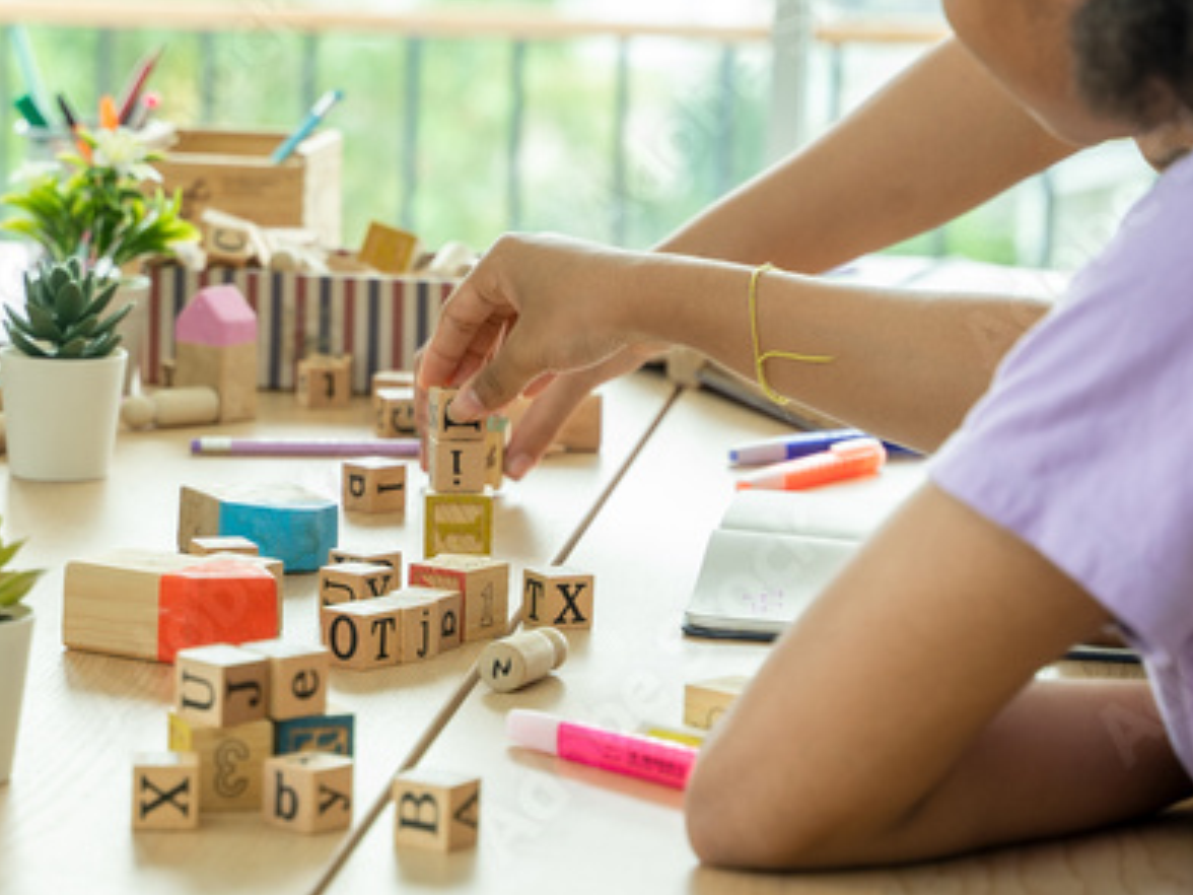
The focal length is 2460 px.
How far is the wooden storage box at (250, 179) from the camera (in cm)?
224.2
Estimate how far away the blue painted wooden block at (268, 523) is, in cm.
137.1
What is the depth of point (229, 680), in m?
0.964
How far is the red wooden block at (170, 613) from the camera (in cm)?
117.7
